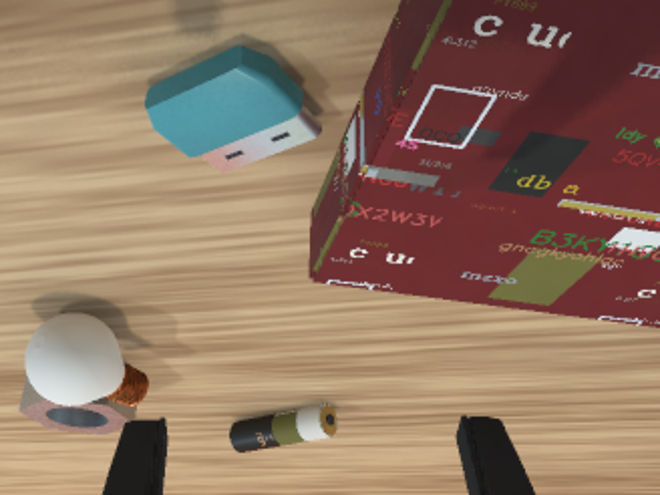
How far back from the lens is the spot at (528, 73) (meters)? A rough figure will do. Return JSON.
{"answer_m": 0.14}
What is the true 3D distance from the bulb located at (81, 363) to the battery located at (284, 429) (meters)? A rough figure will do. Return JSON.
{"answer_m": 0.12}
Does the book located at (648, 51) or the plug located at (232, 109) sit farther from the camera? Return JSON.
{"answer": "plug"}
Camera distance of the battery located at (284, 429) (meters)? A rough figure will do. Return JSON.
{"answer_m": 0.35}
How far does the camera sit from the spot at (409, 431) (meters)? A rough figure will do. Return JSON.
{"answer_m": 0.38}
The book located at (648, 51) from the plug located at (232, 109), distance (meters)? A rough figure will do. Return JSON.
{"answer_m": 0.08}
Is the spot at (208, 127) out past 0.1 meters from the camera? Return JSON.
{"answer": true}
